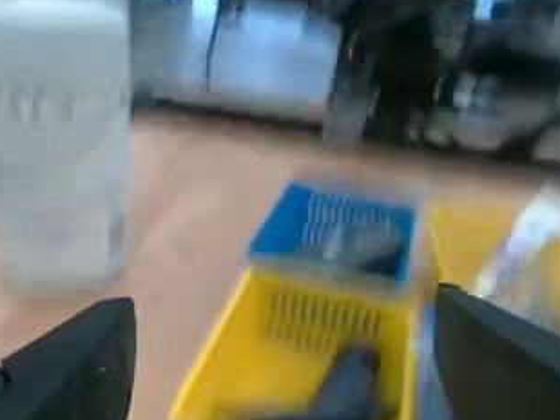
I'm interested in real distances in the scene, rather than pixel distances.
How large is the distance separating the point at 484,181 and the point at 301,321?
43.5 centimetres

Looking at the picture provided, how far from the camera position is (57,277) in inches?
16.85

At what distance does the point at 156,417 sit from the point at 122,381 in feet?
0.914

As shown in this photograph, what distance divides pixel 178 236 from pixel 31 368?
479mm

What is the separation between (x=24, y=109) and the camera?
0.367m

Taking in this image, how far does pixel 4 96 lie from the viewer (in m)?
0.367

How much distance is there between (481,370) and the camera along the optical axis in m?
0.092

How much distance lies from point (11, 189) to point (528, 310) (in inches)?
15.64

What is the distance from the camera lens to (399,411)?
30.6 centimetres

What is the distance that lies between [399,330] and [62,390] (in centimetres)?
33.5

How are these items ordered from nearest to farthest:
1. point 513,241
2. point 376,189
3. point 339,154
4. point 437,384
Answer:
point 437,384
point 513,241
point 376,189
point 339,154

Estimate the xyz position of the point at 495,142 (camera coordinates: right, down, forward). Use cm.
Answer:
(27.8, -8.9, 79.0)

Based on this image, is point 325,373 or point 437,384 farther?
point 325,373

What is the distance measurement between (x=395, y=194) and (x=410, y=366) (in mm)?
378

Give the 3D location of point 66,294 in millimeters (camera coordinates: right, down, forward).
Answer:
(-165, 65, 438)

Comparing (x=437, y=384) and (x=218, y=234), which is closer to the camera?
(x=437, y=384)

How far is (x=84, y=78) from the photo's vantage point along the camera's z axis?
1.221 feet

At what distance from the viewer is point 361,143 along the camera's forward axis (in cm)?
81.9

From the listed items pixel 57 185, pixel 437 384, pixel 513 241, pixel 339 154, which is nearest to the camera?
pixel 437 384

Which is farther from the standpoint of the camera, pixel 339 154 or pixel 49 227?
pixel 339 154

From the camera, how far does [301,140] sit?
0.809 meters

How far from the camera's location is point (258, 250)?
0.466 meters

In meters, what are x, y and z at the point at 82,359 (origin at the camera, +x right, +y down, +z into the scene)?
(-0.026, 0.020, 0.076)
